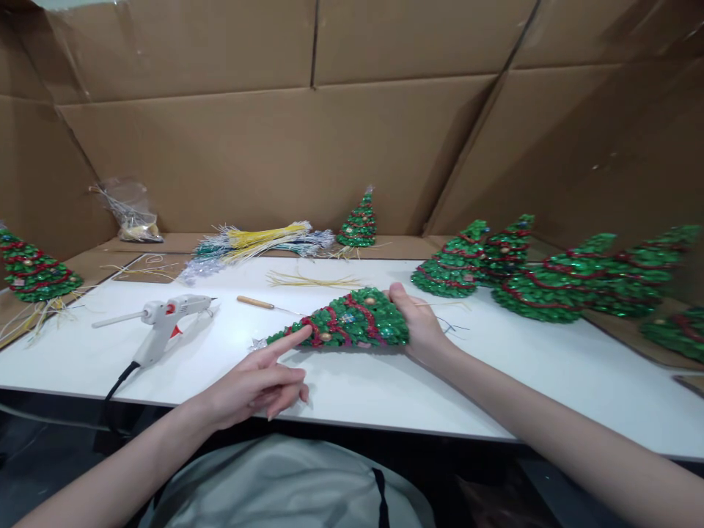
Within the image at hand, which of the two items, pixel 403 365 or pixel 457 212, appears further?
pixel 457 212

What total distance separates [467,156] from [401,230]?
9.98 inches

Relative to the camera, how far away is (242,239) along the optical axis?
0.533 meters

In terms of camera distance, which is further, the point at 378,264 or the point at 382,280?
the point at 378,264

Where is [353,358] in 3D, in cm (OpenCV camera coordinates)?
(-0.2, 16.5, 32.5)

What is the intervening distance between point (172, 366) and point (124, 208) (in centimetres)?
63.2

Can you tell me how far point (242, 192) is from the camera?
1.868 ft

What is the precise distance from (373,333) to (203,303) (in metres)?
0.239

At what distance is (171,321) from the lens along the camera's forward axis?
0.244 metres

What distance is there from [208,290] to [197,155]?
0.473 meters

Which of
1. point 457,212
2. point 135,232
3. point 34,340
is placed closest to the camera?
point 34,340

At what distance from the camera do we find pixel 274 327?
34.2 centimetres

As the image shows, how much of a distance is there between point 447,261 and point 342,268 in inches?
7.20

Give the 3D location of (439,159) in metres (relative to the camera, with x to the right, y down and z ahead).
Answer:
(0.183, -0.320, 0.636)

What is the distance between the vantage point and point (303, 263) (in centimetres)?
53.9

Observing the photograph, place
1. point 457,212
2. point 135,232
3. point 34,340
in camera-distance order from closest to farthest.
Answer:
point 34,340
point 135,232
point 457,212

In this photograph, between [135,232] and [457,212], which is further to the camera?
[457,212]

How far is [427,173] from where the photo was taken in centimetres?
65.5

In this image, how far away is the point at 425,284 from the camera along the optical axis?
50.8 cm

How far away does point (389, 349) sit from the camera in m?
0.354

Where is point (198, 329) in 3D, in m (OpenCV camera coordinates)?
(-0.229, 0.138, 0.301)

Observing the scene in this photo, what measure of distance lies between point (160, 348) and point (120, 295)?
20.9cm

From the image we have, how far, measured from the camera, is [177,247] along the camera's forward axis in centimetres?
50.8
